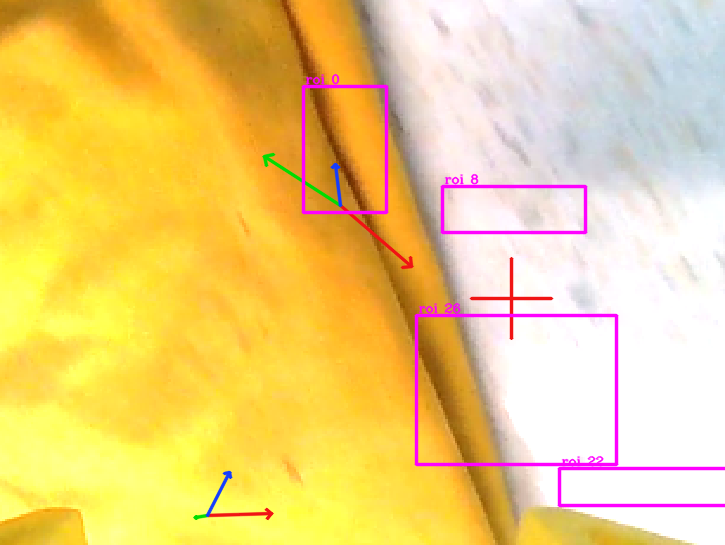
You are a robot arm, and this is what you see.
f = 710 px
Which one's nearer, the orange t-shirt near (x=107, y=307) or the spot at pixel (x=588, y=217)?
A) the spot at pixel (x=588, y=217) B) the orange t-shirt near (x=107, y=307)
A)
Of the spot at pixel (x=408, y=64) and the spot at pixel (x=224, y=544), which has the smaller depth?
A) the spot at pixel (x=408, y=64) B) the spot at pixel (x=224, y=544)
A)
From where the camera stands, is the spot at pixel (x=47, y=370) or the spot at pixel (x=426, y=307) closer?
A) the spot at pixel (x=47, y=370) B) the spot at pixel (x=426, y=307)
B)
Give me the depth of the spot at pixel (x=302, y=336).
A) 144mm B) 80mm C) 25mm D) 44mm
A)
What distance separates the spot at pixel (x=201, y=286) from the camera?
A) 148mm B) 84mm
A)
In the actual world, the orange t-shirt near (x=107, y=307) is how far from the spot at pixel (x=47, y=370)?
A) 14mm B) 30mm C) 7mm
B)
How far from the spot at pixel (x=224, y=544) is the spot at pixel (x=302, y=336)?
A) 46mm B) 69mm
B)
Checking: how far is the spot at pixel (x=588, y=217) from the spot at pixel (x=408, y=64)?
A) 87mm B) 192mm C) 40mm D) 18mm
C)
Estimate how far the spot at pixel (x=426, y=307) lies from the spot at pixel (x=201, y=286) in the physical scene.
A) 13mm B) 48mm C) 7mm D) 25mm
B)
